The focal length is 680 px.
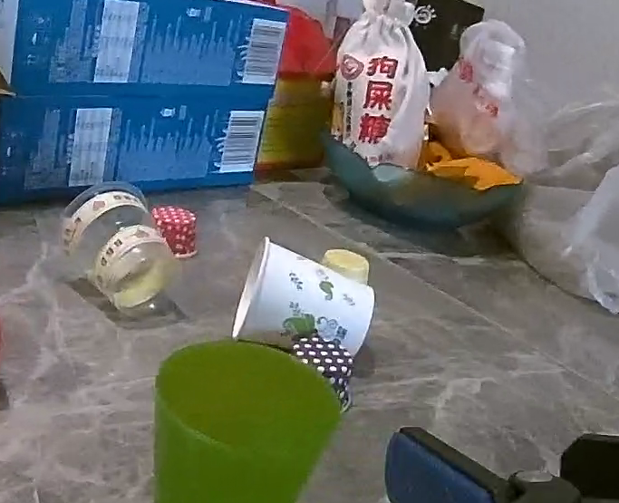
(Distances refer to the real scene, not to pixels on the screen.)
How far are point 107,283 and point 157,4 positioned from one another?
0.973 feet

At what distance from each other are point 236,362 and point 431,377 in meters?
0.235

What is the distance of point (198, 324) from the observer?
0.469m

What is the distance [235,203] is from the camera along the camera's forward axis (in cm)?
71.1

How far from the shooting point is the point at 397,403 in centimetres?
43.7

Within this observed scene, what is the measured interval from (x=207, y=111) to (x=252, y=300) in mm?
331

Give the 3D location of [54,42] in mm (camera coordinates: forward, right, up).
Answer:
(535, -213, 184)

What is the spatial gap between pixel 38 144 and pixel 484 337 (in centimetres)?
42.8

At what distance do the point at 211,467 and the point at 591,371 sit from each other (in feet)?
1.376

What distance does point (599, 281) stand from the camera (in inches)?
26.54

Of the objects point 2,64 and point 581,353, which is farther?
point 581,353

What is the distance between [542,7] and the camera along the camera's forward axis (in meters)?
1.074

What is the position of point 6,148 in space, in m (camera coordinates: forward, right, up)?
(0.553, -0.265, 0.095)

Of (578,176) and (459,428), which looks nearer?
(459,428)

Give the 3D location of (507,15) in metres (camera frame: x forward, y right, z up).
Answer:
(1.121, 0.366, 0.413)

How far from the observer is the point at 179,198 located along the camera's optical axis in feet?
2.268

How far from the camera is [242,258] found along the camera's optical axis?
0.588 m

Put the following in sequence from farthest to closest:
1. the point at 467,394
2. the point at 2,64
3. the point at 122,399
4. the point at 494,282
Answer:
the point at 494,282 → the point at 2,64 → the point at 467,394 → the point at 122,399

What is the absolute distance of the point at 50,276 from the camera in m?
0.480

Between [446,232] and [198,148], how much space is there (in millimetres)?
301

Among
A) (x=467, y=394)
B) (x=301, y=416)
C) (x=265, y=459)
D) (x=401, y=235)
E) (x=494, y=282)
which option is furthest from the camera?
(x=401, y=235)

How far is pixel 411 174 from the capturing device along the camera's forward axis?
69.5cm

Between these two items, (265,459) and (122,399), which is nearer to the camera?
(265,459)
